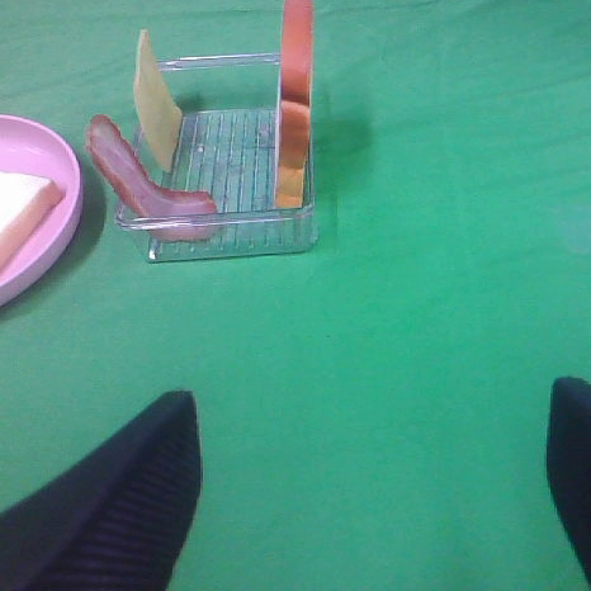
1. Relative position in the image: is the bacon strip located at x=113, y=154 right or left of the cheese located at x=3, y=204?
Right
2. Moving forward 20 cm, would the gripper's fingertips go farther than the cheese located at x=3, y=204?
Nope
